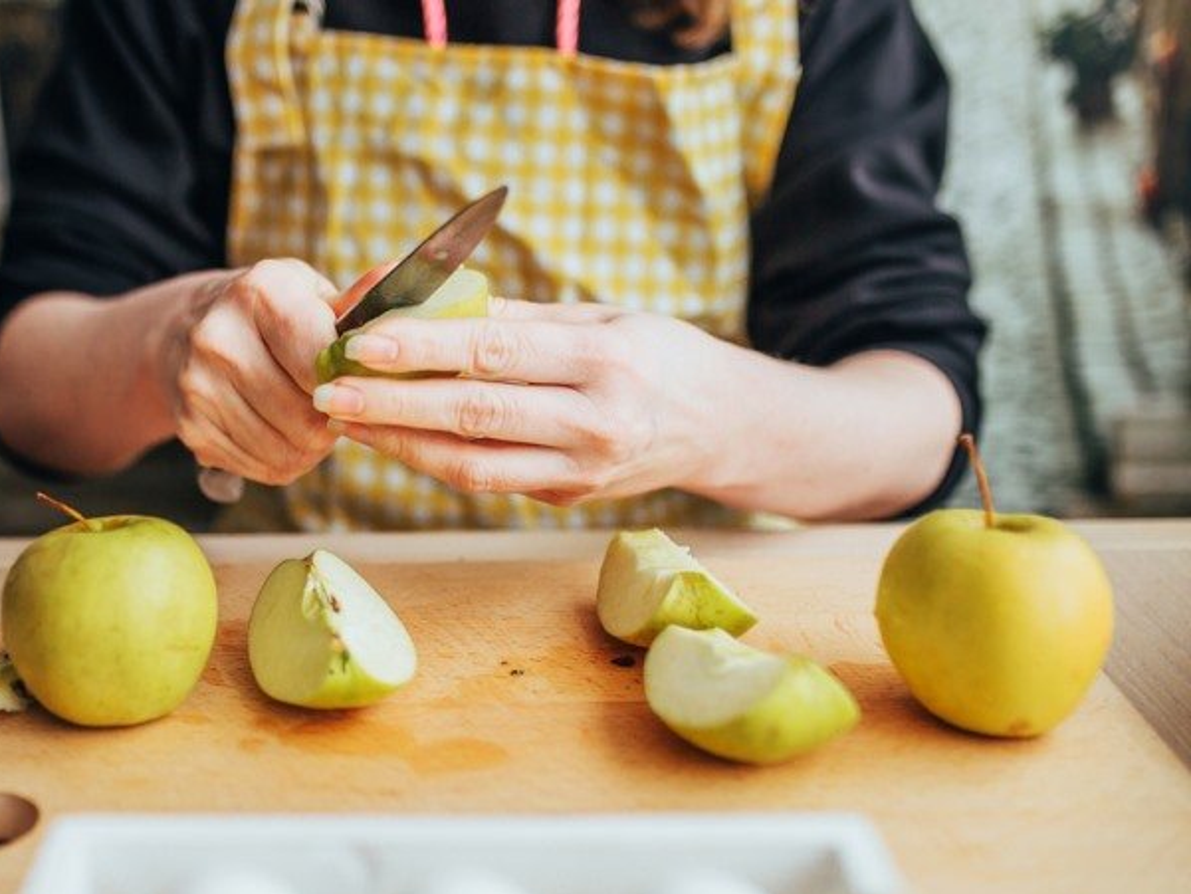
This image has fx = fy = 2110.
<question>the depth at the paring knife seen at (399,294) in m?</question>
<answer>Roughly 0.766 m</answer>
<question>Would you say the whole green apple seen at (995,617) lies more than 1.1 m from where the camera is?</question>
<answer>No</answer>
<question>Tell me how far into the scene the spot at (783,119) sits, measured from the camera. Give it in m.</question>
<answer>Roughly 1.008 m</answer>
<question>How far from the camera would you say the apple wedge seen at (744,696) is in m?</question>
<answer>Roughly 0.671 m</answer>
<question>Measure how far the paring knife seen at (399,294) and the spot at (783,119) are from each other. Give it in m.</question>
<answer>Roughly 0.323 m</answer>
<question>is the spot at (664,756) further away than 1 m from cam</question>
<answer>No</answer>
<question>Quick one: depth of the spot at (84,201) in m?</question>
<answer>Roughly 1.023 m</answer>
